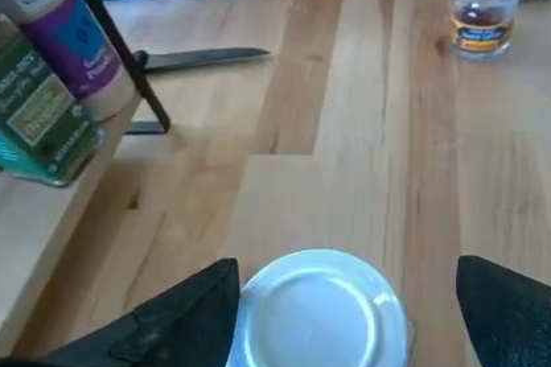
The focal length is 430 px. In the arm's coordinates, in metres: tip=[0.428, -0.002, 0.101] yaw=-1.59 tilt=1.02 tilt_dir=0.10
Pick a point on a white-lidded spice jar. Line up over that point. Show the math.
White-lidded spice jar: pixel (315, 337)
Spot straight below the gripper: (343, 276)
Error right in the image ≈ -0.007 m
Error up in the image ≈ -0.016 m
Image right, in the arm's axes = (cos(yaw), sin(yaw)) = (cos(-1.59), sin(-1.59)) = (-0.019, -1.000)
Image up, in the arm's axes = (-sin(yaw), cos(yaw)) = (1.000, -0.019)
Move = error right · image right + error up · image up = -0.007 · (-0.019, -1.000) + (-0.016) · (1.000, -0.019) = (-0.016, 0.007) m
New position = tip + move = (0.428, -0.002) + (-0.016, 0.007) = (0.412, 0.005) m
Length of the move = √((-0.016)² + 0.007²) = 0.017 m
Already lined up (within 0.02 m)? 0.017 < 0.02, so yes
